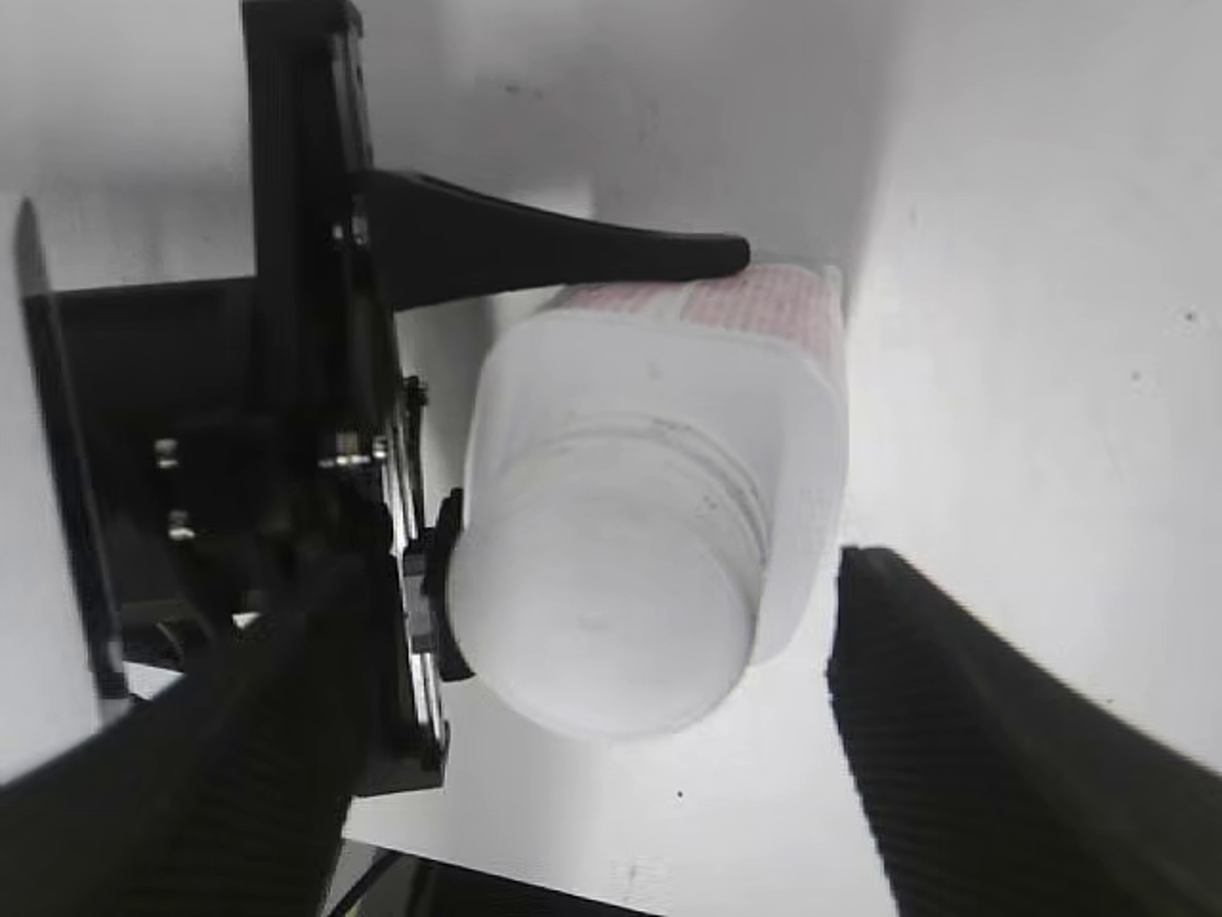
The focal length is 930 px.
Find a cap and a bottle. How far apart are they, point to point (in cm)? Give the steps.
Cap: pixel (600, 600), depth: about 11.0 cm
Bottle: pixel (766, 381), depth: about 12.9 cm
Difference across the image: about 3.5 cm
Depth difference = 12.9 - 11.0 = 1.9 cm
Straight-line distance = sqrt(difference across the image^2 + depth difference^2) = sqrt(3.5^2 + 1.9^2) = 4.0 cm
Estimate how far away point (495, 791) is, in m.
0.30
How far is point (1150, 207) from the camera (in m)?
0.19
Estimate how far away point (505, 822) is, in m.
0.30
